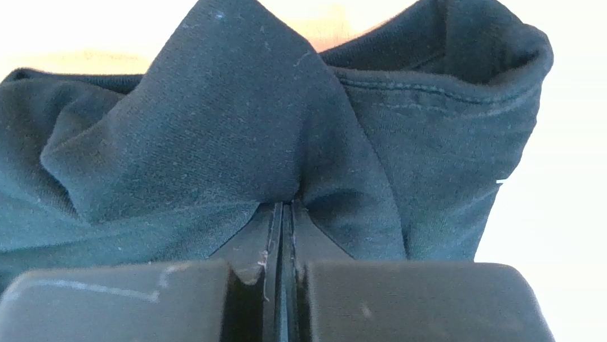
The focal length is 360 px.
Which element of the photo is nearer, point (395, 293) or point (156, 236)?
point (395, 293)

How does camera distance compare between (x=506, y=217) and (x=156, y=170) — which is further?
(x=506, y=217)

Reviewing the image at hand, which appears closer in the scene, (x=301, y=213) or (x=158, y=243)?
(x=301, y=213)

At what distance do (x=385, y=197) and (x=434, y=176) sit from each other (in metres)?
0.023

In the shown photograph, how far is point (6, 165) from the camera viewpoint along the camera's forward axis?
0.430ft

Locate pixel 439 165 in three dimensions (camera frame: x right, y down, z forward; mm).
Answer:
(51, -2, 139)

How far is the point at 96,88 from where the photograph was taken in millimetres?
136

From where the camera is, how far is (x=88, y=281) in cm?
3.3

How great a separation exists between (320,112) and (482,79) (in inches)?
2.32

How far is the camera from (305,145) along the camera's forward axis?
129mm

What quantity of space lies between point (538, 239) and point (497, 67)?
8.9 cm

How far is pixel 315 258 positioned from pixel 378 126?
0.221 ft

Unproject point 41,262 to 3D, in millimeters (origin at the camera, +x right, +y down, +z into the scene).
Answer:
(-126, 44, 169)

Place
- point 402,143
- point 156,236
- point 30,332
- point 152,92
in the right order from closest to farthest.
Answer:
point 30,332
point 152,92
point 402,143
point 156,236

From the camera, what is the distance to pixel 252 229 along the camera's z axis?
103 millimetres

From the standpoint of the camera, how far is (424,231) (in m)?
0.148

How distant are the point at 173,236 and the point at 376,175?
9.0 cm

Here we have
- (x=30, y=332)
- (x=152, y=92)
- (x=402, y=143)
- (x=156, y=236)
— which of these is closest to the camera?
(x=30, y=332)

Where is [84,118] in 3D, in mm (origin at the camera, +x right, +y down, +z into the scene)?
(-84, -20, 134)

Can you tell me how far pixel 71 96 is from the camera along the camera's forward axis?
0.134 metres

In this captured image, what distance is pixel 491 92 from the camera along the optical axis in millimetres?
121

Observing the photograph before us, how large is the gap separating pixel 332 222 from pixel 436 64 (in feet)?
0.228

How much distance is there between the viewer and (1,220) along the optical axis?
15.4 centimetres
